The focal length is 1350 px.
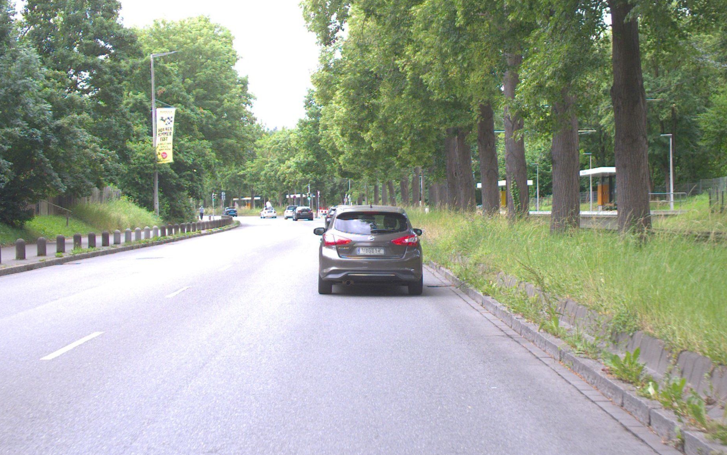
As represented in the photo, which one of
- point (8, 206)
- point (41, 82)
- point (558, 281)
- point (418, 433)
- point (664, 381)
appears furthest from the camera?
point (8, 206)

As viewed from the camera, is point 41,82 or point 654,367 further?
point 41,82

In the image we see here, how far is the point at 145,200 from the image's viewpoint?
7816 cm

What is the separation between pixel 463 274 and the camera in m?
26.5

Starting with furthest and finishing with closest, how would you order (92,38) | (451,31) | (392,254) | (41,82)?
(92,38), (41,82), (451,31), (392,254)

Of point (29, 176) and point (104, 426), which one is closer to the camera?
point (104, 426)

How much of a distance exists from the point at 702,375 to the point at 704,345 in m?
0.43

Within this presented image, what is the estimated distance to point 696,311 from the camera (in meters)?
11.2

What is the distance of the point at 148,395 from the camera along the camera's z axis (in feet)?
35.0

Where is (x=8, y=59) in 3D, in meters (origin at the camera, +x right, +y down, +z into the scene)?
(-12.16, -5.71, 46.11)

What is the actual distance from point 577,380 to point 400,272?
989cm

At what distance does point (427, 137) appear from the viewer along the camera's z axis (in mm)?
52730

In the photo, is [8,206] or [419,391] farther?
[8,206]

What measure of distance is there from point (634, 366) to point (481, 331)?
567cm

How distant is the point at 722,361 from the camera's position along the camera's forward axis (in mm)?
9358

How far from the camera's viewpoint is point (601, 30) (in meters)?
22.6

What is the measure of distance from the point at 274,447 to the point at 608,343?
5.02 m

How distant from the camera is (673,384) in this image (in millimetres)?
10372

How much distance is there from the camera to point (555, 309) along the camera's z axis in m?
14.7

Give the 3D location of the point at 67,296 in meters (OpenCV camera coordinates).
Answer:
(-4.85, 1.13, 22.10)

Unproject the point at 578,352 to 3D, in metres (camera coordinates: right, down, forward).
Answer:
(2.05, 1.18, 12.87)

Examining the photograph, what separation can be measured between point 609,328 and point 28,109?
118ft

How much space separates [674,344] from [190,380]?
4057 mm
